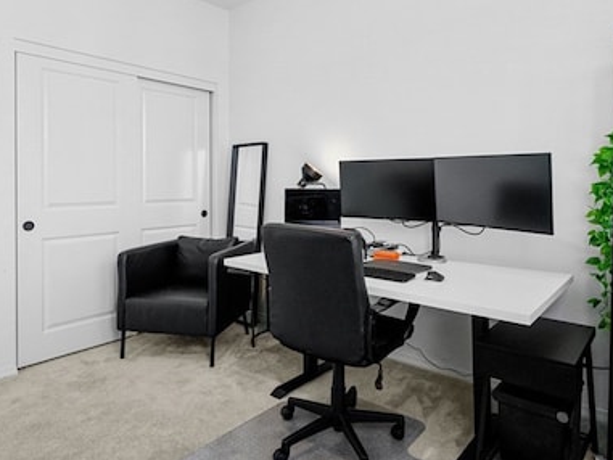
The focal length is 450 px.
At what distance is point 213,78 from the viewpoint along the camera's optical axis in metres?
3.97

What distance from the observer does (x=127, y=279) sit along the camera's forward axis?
3.17 metres

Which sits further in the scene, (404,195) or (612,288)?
(404,195)

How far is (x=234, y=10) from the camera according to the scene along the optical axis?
3984 millimetres

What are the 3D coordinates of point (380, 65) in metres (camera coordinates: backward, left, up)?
(-2.95, -0.50, 1.12)

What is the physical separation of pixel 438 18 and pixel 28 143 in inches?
108

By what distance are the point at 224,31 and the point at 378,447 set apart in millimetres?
3551

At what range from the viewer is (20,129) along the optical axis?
2.94m

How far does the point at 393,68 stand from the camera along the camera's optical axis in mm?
2889

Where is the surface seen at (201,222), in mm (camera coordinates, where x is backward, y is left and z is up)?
(-4075, 919, 80)

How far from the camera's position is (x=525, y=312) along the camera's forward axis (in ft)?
5.30

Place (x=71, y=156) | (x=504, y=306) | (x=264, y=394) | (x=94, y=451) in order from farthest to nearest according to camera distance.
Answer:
(x=71, y=156) → (x=264, y=394) → (x=94, y=451) → (x=504, y=306)

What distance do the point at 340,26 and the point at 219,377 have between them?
2.50 meters

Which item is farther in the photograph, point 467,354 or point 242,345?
point 242,345

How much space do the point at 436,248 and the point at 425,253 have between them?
0.82 ft

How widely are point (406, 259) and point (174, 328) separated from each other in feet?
5.22

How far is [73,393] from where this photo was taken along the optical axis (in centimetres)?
273

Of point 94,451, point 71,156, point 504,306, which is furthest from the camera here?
point 71,156

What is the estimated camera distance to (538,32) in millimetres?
2285

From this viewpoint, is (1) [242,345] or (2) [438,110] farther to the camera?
(1) [242,345]

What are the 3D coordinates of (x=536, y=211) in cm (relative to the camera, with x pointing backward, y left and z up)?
(-210, -109, 9)

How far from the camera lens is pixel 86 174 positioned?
3289 millimetres

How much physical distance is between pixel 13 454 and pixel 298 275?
4.93 ft
